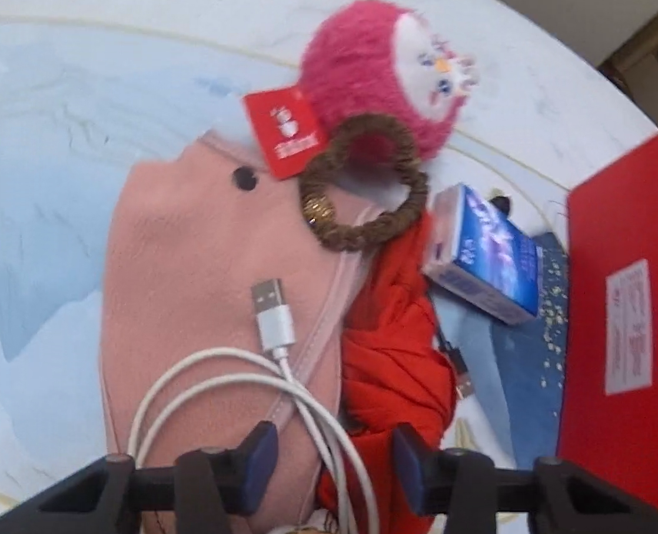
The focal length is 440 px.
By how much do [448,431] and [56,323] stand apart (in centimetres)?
20.4

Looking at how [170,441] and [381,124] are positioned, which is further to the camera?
[381,124]

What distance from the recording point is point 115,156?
0.703 ft

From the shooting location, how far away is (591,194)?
0.919 feet

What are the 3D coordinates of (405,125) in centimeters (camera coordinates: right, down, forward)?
(3.6, -6.8, 19.9)

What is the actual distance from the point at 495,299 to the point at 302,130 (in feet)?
0.450

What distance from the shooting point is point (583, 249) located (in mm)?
272

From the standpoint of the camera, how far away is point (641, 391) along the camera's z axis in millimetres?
181

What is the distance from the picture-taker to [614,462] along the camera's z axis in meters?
0.179

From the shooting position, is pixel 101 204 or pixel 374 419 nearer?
pixel 374 419

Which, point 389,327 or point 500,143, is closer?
point 389,327

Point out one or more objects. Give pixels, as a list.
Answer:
- white cable [275, 330]

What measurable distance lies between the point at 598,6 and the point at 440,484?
4.575 feet

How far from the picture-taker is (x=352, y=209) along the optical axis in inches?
9.01

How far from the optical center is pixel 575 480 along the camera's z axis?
7.6 centimetres

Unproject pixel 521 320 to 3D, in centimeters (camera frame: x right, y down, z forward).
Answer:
(11.5, 3.0, 24.2)

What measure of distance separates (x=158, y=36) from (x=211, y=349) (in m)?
0.229

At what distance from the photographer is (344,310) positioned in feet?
0.617
